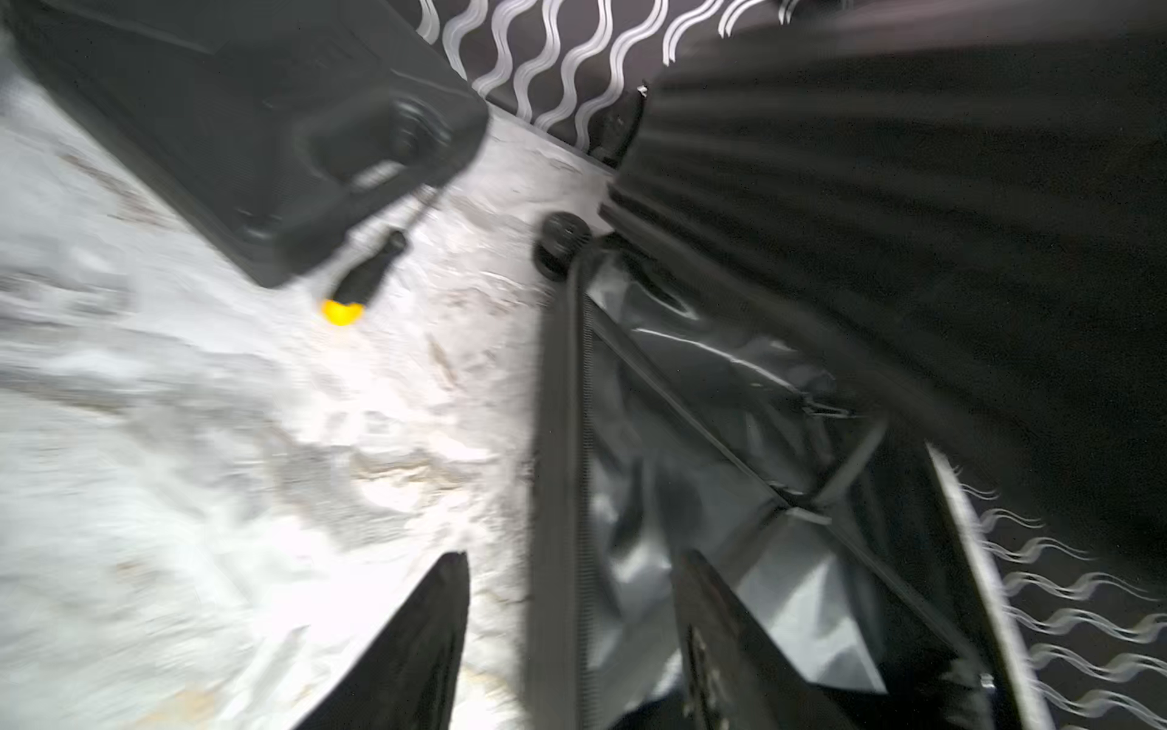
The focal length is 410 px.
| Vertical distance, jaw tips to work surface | 21.5cm |
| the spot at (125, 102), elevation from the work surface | 6.5cm |
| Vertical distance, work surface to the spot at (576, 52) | 7.5cm |
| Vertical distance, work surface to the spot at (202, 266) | 0.0cm |
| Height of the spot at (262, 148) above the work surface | 6.6cm |
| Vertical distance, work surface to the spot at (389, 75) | 6.8cm |
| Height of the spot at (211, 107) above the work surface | 6.6cm |
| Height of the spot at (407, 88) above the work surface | 6.8cm |
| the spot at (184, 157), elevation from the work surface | 6.5cm |
